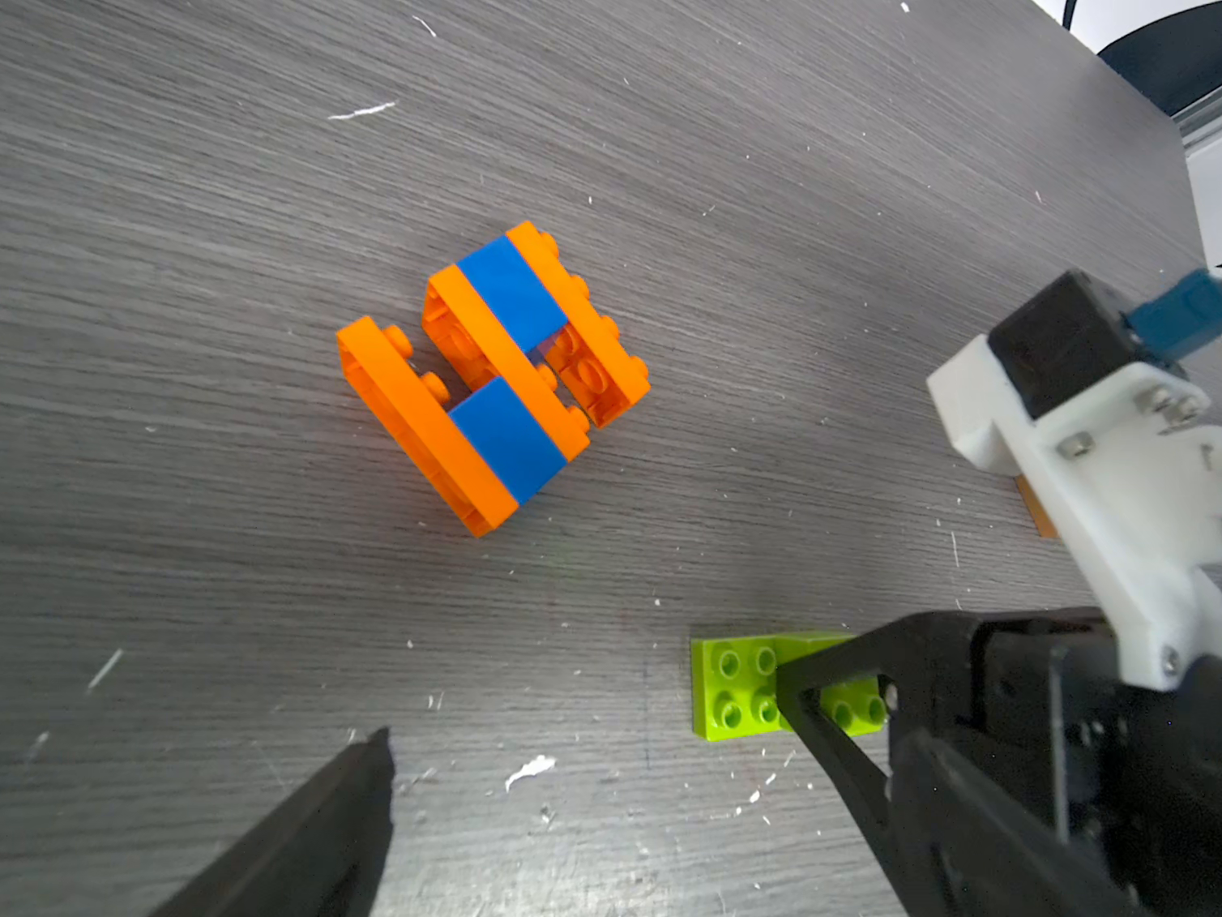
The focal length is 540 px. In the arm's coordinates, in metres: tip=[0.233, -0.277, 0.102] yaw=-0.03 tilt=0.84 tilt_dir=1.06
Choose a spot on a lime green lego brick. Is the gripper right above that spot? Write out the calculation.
Lime green lego brick: at (730, 662)
Spot straight below the gripper: (503, 707)
Error right in the picture ≈ 0.078 m
Error up in the picture ≈ 0.010 m
Picture right, in the arm's axes = (cos(yaw), sin(yaw)) = (cos(-0.03), sin(-0.03)) = (1.000, -0.030)
Picture up, in the arm's axes = (-sin(yaw), cos(yaw)) = (0.030, 1.000)
Move = error right * picture right + error up * picture up = 0.078 * (1.000, -0.030) + 0.010 * (0.030, 1.000) = (0.078, 0.008) m
Target = tip + move = (0.233, -0.277) + (0.078, 0.008) = (0.311, -0.269) m
Length of the move = sqrt(0.078^2 + 0.008^2) = 0.078 m
Lined up (within 0.02 m)? 0.078 >= 0.02, so no
